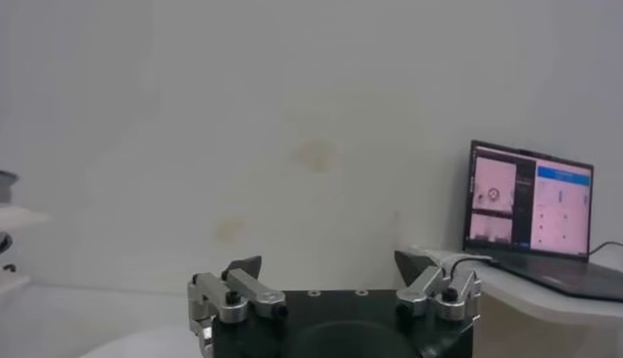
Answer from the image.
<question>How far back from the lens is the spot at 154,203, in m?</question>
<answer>Its depth is about 0.633 m.</answer>
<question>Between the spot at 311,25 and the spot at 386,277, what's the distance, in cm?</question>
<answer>About 57.4 cm.</answer>
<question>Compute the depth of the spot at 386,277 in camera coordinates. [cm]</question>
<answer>74.4 cm.</answer>
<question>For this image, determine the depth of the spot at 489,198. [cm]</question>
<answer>74.6 cm, roughly.</answer>
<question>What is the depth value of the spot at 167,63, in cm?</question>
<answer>The depth is 63.1 cm.</answer>
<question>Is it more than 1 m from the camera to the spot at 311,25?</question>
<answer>Nope.</answer>
